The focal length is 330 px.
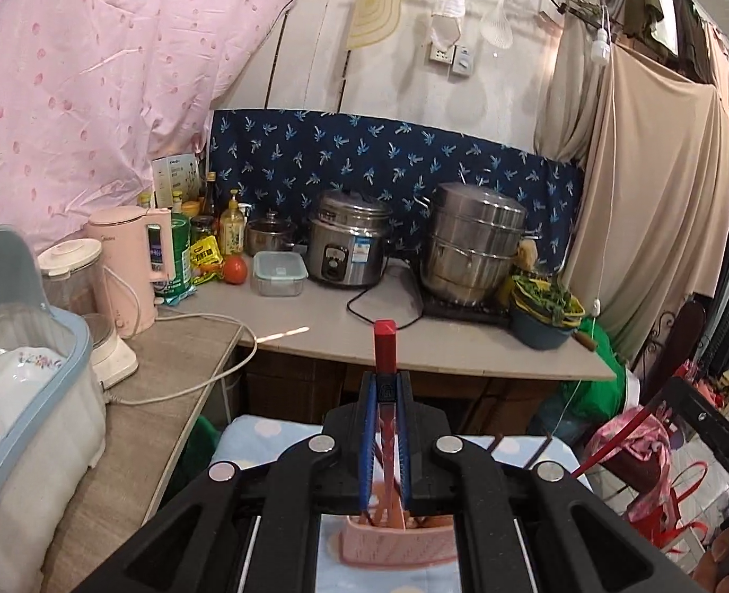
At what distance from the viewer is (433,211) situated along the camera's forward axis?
887 millimetres

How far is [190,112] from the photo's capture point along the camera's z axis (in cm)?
81.1

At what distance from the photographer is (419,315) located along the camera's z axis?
2.984 feet

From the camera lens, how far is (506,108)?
1.062 meters

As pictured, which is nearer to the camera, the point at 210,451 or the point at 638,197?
the point at 210,451

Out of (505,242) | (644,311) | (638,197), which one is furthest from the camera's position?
(644,311)

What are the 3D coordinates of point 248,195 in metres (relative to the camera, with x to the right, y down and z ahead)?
(-0.445, -0.381, 1.152)

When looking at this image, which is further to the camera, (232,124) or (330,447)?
(232,124)

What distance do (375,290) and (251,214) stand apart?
56.9cm

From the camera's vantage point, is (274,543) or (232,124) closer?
(274,543)

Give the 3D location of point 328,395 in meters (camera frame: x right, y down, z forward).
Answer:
(-0.107, 0.289, 0.918)

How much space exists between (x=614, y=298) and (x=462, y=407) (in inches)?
34.34

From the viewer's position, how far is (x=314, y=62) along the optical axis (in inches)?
38.94

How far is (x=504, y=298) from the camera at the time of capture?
93.8 centimetres

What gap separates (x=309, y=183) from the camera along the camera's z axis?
1116mm

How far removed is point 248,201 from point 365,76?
2.138 ft

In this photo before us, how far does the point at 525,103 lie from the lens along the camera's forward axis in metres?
1.047

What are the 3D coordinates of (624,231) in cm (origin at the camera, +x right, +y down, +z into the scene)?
(101.6, -25.8, 96.2)

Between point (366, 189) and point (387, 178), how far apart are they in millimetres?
86

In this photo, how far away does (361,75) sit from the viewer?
3.336ft

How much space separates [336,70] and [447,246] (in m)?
0.803

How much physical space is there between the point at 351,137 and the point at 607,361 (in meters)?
1.224

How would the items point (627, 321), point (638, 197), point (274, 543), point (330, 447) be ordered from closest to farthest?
point (274, 543)
point (330, 447)
point (638, 197)
point (627, 321)
